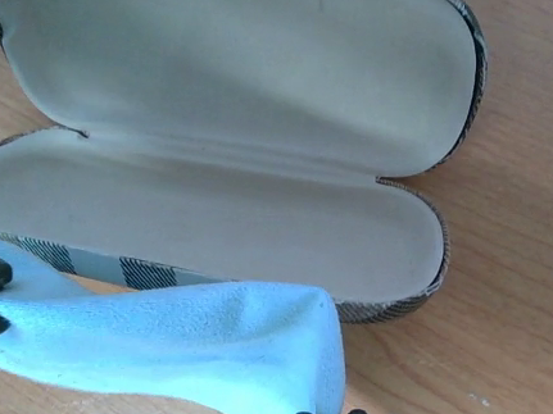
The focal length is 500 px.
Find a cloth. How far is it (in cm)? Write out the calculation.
Location: (252, 351)
Endpoints: (10, 327), (344, 376)
Size in the image = √((344 - 10)² + (376 - 327)²) = 338 px
Real size ≈ 6.4 cm
Distance from the camera = focal length · real size / size in the image = 500 · 6.4 / 338 = 9.5 cm
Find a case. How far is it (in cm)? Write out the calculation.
Location: (240, 101)
Endpoints: (27, 93), (445, 158)
Size in the image = √((445 - 27)² + (158 - 93)²) = 423 px
Real size ≈ 15.0 cm
Distance from the camera = focal length · real size / size in the image = 500 · 15.0 / 423 = 17.7 cm
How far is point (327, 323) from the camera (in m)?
0.10
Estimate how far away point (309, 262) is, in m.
0.15
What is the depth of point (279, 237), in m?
0.16
